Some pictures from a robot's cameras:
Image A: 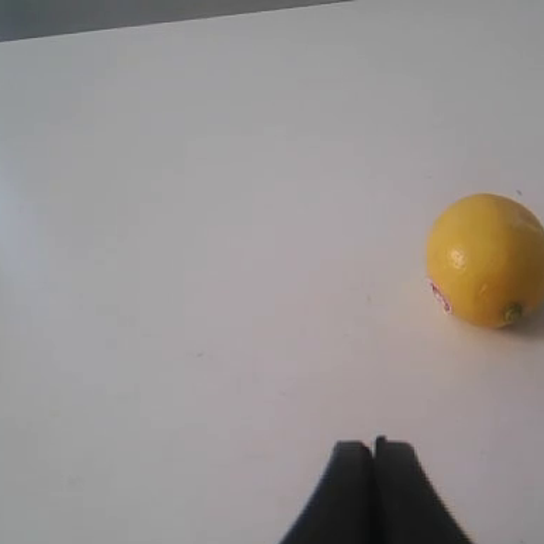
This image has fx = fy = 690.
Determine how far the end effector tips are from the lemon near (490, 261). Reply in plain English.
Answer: The lemon near (490, 261) lies roughly 18.2 cm from the fingertips.
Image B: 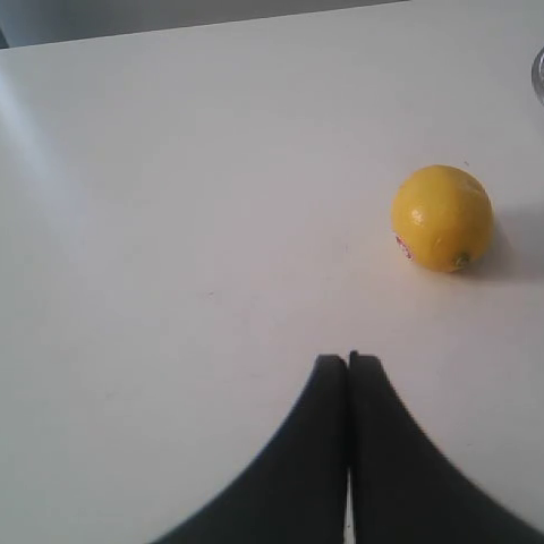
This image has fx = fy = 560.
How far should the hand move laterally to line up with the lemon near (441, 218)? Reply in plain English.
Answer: I need to move sideways to line up with the lemon near (441, 218), and the move is 5.1 cm to the right.
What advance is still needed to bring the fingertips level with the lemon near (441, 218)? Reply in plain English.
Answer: The gripper's remaining advance to be level with the lemon near (441, 218) is 17.5 cm.
